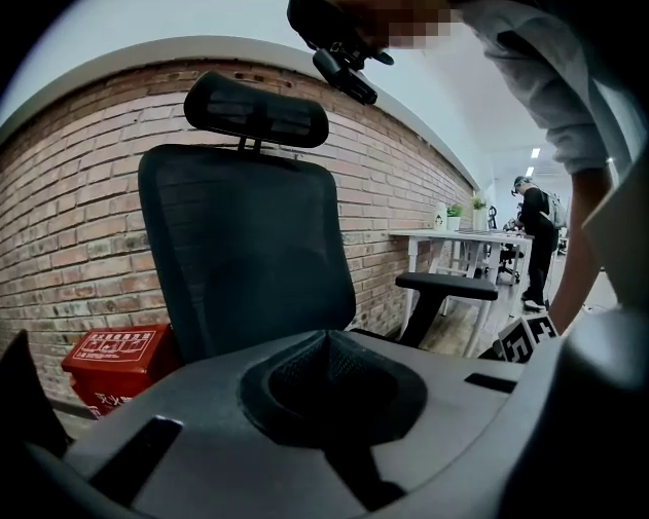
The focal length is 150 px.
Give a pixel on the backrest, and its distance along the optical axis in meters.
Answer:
(244, 252), 0.303 meters

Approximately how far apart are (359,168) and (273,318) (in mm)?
704

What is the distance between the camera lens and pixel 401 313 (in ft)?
3.207

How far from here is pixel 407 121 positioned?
0.781 metres

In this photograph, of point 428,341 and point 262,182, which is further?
point 428,341

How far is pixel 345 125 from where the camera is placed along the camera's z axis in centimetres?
57.9

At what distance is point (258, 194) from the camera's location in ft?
1.114

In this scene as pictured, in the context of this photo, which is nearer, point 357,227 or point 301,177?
point 301,177

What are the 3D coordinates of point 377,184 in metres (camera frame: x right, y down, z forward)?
(0.275, -0.385, 0.721)

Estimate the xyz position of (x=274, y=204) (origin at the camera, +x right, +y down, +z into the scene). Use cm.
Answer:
(-12.5, -13.8, 36.0)

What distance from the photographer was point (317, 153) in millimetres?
531

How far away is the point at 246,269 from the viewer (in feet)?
0.983

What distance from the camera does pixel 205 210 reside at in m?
0.264

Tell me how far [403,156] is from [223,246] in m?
1.118

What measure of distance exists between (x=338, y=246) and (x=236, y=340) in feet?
1.176

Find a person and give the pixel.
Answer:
(532, 231)

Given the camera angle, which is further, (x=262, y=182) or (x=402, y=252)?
(x=402, y=252)

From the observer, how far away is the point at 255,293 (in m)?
0.302

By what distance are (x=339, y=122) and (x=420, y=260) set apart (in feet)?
3.311
